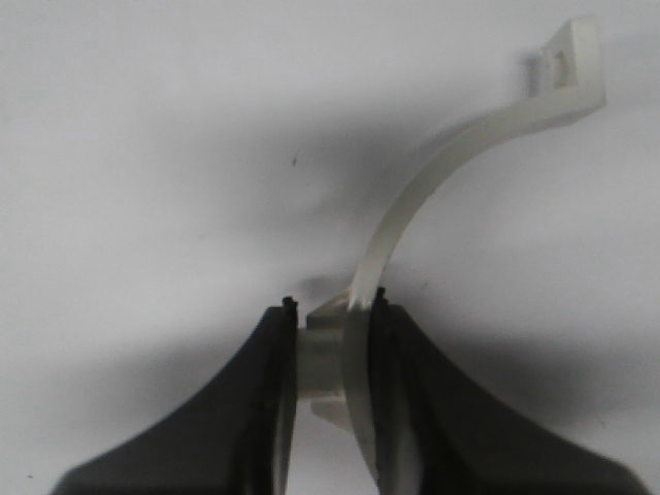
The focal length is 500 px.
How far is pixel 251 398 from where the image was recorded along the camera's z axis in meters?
0.08

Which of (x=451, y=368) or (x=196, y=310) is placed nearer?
(x=451, y=368)

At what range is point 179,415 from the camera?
7.5 centimetres

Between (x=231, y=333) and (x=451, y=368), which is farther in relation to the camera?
(x=231, y=333)

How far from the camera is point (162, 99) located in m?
0.14

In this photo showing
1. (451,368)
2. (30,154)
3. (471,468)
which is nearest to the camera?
(471,468)

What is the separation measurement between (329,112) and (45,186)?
0.268 ft

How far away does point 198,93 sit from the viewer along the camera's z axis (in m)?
0.14

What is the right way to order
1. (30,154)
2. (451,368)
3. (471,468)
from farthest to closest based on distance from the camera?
(30,154)
(451,368)
(471,468)

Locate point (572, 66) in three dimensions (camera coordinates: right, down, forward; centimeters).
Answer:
(5.9, -3.9, 12.5)

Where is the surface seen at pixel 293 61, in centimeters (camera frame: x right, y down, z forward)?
(-1.1, -4.6, 14.4)

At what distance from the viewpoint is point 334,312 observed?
5.21 inches

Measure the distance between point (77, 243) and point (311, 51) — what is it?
85 mm

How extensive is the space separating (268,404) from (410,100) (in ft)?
0.32

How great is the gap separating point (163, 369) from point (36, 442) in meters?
0.04

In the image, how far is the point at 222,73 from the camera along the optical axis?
14.3 cm

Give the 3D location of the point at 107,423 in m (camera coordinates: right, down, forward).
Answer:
(-0.064, 0.057, 0.146)

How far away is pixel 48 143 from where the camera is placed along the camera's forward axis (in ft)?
0.46

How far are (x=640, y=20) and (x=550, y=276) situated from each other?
7.9cm

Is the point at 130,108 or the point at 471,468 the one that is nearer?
the point at 471,468

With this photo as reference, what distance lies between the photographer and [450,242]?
0.15 m

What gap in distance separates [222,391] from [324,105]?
0.291 ft

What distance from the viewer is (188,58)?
142 millimetres
